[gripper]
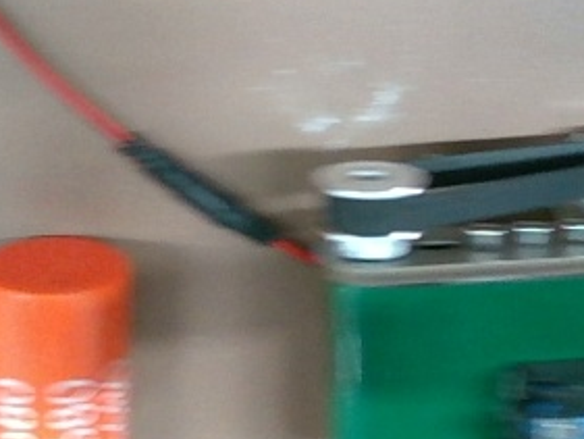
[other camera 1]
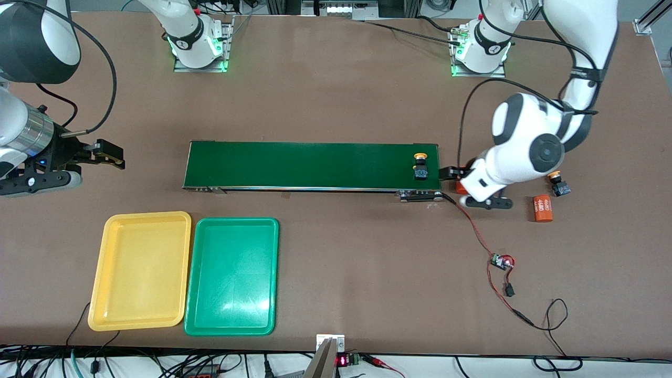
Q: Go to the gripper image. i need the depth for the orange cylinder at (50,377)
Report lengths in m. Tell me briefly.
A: It's roughly 0.25 m from the lens.
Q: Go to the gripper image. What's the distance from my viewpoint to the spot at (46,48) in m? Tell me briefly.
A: Approximately 0.25 m.
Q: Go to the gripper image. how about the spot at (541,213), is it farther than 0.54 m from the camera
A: No.
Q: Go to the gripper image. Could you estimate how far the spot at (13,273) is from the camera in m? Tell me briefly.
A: Depth: 0.25 m.
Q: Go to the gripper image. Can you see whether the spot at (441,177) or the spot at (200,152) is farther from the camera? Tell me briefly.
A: The spot at (200,152) sits farther back.
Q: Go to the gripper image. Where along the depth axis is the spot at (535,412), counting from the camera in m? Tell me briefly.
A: Depth: 0.24 m.
